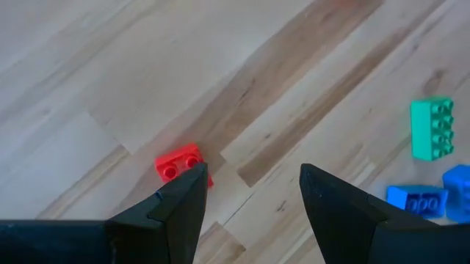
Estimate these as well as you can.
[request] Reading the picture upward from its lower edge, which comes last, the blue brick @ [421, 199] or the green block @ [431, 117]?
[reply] The green block.
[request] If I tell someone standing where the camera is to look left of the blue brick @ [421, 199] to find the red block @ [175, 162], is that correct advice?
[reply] Yes.
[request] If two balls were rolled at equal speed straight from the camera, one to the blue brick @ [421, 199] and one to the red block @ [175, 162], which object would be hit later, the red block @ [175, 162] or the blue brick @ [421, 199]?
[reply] The blue brick.
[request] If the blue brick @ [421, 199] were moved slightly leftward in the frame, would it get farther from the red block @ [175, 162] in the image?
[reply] No.
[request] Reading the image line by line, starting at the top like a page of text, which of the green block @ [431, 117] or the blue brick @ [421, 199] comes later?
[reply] The blue brick.
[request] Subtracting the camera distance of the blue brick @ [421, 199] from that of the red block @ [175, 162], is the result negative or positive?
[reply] Negative.
